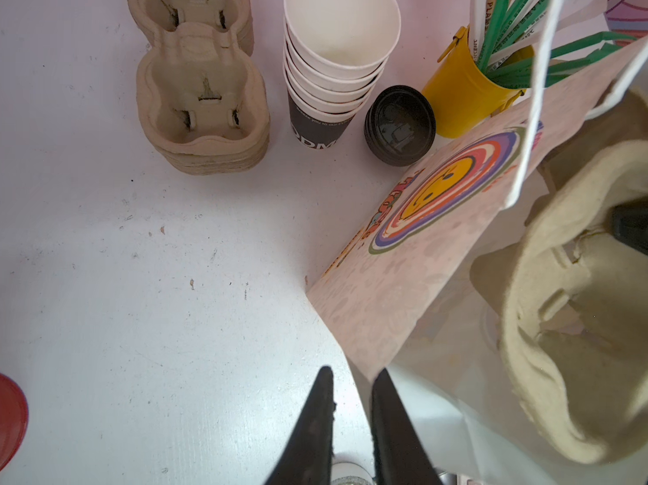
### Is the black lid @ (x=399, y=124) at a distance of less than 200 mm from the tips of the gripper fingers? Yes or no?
No.

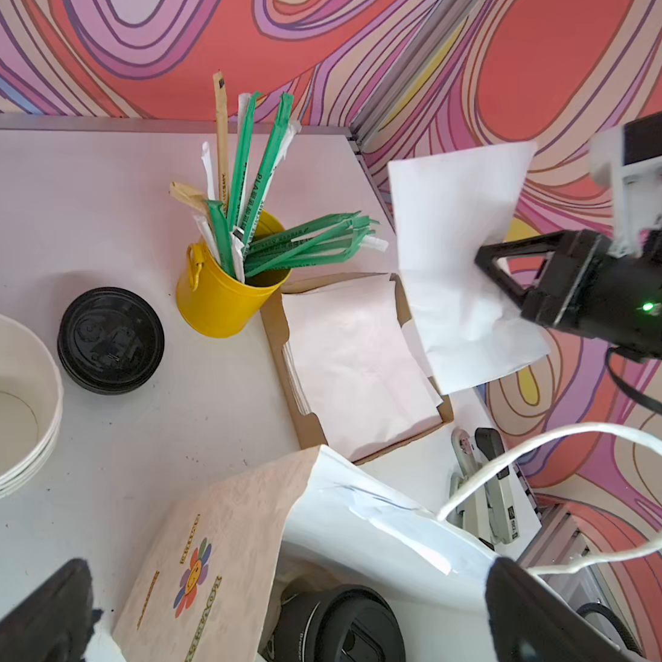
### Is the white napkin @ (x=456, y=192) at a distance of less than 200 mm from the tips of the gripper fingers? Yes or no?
No.

